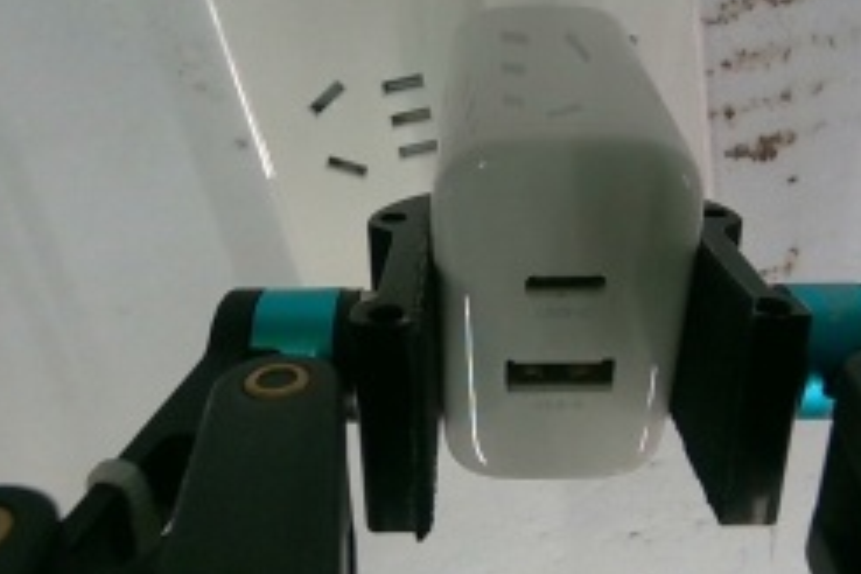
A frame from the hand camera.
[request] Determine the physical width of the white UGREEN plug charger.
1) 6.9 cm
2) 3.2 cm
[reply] 2
